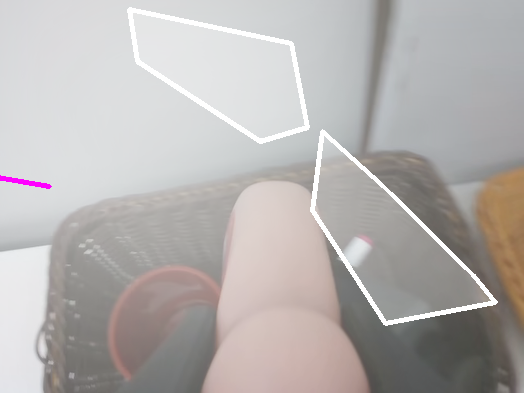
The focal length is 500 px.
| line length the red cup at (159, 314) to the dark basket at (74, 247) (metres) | 0.087 |
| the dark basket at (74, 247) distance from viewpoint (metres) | 0.396 |
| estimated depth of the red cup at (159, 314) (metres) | 0.407 |
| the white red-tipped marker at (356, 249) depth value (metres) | 0.445 |
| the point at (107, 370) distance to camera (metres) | 0.391 |
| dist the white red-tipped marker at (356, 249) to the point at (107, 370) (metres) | 0.229 |
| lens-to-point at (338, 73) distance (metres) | 0.367 |
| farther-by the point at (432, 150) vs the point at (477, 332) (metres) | 0.136 |
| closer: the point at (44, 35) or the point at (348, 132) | point at (44, 35) |
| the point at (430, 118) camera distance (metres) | 0.417 |
